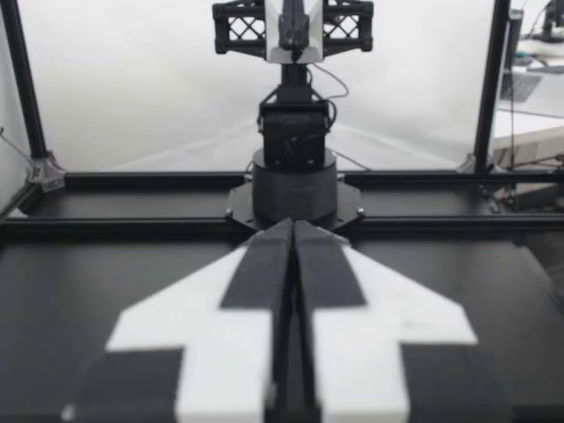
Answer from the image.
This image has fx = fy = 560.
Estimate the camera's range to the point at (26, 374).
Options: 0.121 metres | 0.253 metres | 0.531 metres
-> 0.531 metres
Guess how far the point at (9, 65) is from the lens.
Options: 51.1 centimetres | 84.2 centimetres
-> 84.2 centimetres
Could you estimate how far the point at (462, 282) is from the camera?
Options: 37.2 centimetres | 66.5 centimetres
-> 66.5 centimetres
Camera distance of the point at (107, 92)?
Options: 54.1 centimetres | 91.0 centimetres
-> 91.0 centimetres
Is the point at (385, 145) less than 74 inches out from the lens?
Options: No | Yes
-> Yes
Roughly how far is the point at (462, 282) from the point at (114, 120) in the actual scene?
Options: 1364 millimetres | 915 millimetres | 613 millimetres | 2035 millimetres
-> 613 millimetres
